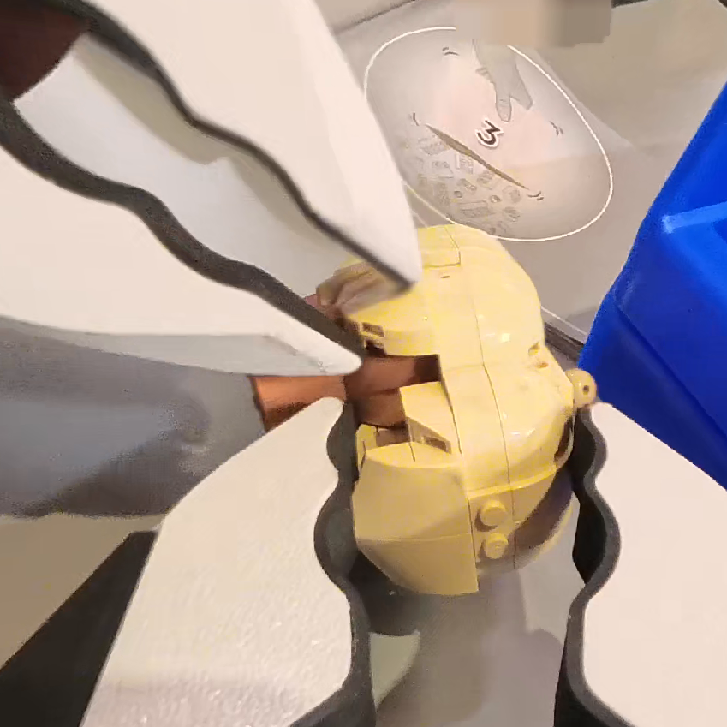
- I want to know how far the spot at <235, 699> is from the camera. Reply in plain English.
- About 6.9 cm.
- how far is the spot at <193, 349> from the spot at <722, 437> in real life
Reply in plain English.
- Approximately 11.3 cm.
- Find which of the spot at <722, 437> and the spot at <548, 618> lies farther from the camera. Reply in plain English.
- The spot at <548, 618> is further.
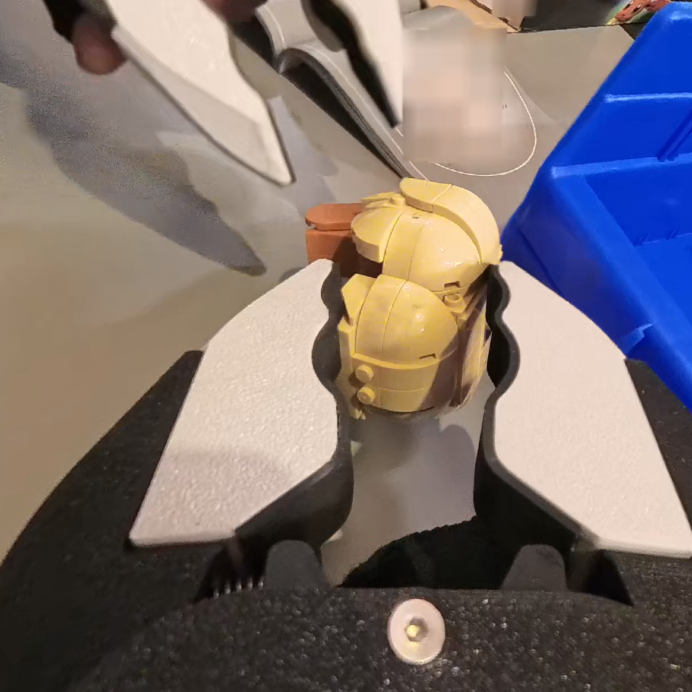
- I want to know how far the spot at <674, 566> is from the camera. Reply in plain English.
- About 5.8 cm.
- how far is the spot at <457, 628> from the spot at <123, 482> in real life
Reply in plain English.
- Approximately 5.0 cm.
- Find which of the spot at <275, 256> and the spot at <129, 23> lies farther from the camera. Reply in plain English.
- The spot at <275, 256> is further.
